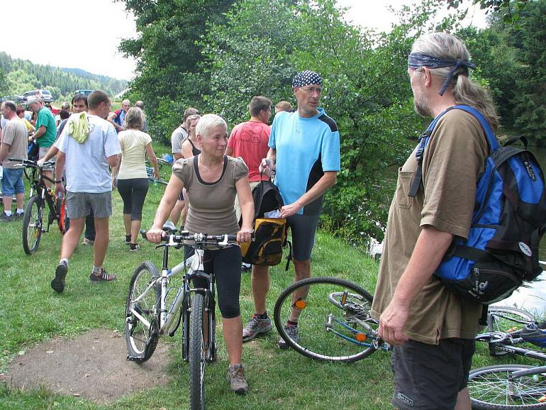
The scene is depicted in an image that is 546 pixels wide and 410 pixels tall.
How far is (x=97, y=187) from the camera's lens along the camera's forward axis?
5.76 meters

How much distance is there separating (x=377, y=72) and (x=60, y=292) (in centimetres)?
765

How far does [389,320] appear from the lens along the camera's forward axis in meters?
2.03

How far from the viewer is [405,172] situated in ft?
7.19

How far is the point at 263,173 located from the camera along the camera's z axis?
437cm

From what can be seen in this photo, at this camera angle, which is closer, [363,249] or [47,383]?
[47,383]

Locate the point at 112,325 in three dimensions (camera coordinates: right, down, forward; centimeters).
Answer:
(-146, 110, 481)

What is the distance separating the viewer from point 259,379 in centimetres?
384

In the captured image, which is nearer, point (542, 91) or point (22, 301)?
point (22, 301)

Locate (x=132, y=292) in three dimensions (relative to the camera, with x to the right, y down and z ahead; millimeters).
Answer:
(-1149, 715, 4297)

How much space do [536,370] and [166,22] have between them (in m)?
21.6

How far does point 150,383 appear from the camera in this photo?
3.80 meters

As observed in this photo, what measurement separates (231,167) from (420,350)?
6.60 feet

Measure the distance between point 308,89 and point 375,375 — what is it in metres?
2.22

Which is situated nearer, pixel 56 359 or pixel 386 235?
pixel 386 235

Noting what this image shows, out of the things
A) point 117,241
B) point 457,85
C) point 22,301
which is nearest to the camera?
point 457,85

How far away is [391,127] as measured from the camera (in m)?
10.4

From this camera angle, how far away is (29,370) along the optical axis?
396cm

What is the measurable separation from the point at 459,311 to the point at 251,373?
7.38ft

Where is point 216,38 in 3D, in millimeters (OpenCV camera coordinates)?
(-1581, -4666, 14805)

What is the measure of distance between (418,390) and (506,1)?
5.11 m

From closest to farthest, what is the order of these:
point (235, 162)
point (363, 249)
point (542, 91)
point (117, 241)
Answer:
point (235, 162) < point (117, 241) < point (363, 249) < point (542, 91)

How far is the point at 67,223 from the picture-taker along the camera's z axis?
7582 millimetres
